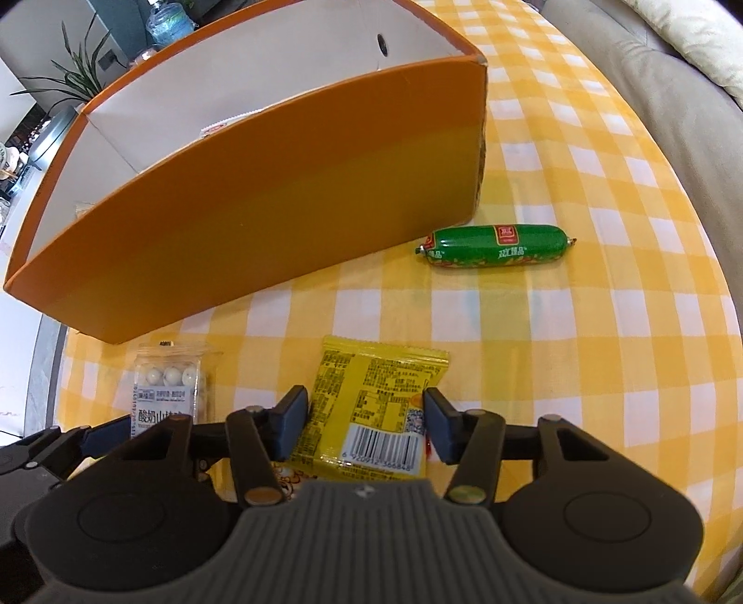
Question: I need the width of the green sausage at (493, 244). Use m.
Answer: roughly 0.023m

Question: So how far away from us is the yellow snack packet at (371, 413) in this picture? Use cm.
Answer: roughly 13.3cm

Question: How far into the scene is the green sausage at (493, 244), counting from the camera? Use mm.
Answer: roughly 178mm

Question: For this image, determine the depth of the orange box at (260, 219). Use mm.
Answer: roughly 159mm

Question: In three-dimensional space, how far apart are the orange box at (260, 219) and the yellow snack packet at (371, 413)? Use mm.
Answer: roughly 104mm

